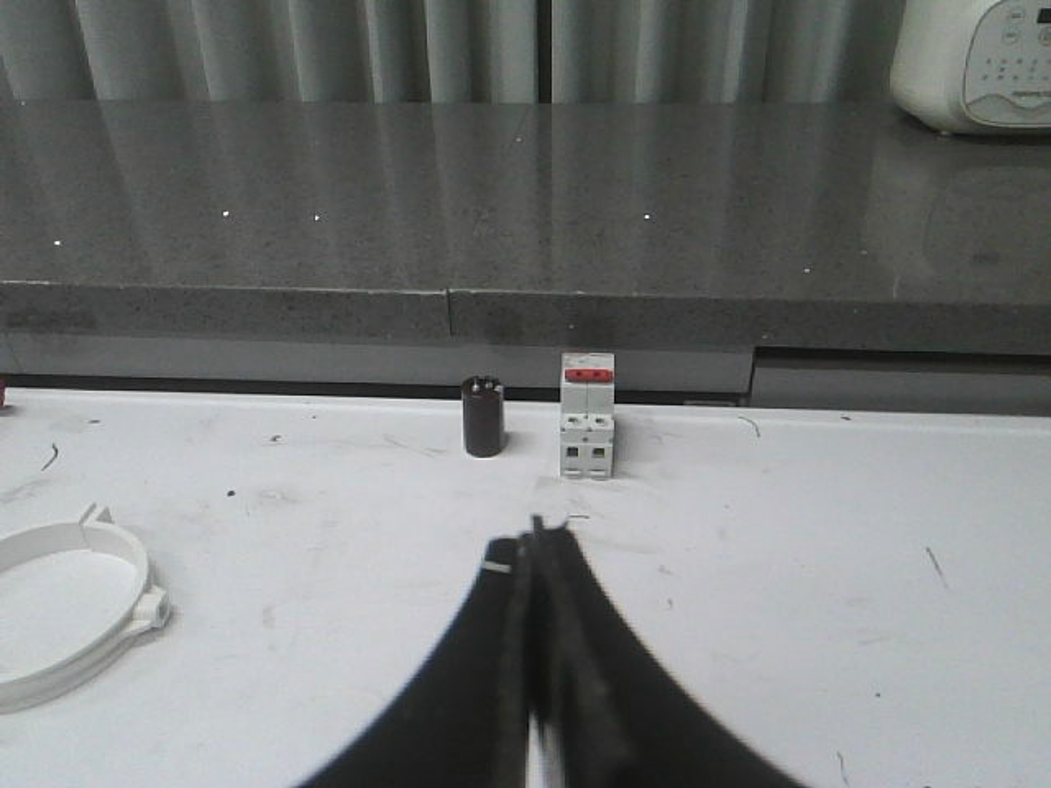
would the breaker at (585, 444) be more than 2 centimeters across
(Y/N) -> Y
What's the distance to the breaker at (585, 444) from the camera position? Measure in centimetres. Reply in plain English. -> The breaker at (585, 444) has a depth from the camera of 53.2 centimeters.
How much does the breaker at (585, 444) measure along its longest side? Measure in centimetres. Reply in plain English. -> From one end to the other, the breaker at (585, 444) is roughly 8.3 centimeters.
